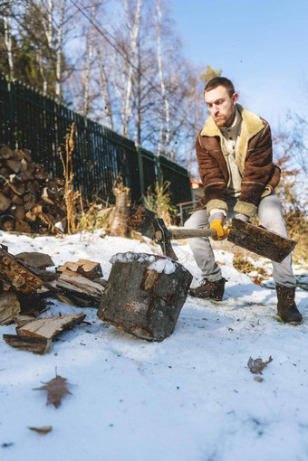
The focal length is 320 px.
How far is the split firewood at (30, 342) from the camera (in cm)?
152.8
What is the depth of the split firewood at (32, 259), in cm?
288.3
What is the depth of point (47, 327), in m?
1.666
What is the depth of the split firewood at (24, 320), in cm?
177.4
